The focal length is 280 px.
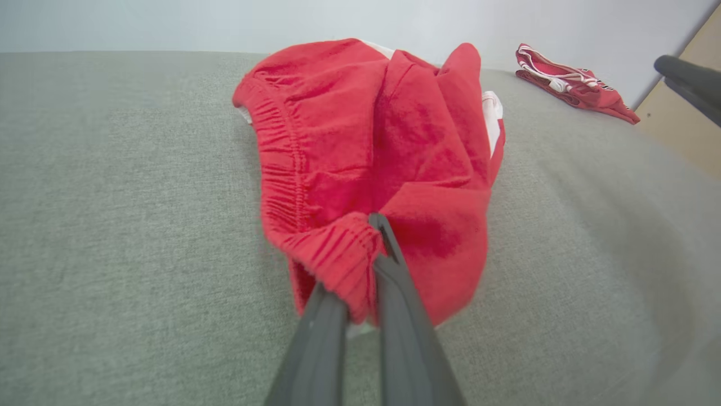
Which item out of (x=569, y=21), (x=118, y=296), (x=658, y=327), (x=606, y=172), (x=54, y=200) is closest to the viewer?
(x=118, y=296)

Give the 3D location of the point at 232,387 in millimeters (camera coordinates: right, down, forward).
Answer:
(-54, 72, 113)

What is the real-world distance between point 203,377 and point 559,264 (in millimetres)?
219

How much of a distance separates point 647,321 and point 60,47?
31.05 inches

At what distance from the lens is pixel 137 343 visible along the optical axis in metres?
0.12

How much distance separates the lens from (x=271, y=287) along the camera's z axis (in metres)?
0.14

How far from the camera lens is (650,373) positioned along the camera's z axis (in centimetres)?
15.0

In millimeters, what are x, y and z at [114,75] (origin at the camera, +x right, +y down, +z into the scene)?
(-235, -132, 249)

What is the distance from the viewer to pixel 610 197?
25.4 cm

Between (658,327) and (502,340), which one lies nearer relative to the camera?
(502,340)

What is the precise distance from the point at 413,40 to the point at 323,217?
598 millimetres

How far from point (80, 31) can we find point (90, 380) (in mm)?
575

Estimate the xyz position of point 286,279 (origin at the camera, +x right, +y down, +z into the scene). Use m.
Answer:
(-0.039, 0.033, 0.143)

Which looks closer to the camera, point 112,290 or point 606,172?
point 112,290

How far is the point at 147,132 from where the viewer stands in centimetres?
19.3

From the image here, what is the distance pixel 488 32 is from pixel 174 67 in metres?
0.67

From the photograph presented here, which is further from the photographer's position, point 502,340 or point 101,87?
point 101,87

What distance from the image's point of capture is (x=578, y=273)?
0.618 feet

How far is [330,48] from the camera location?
20.8cm

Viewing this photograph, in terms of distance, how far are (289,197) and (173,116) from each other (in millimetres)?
143

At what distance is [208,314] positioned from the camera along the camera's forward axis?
127 millimetres

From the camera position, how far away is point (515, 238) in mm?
194

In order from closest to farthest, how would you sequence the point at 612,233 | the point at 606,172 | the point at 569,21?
the point at 612,233 < the point at 606,172 < the point at 569,21
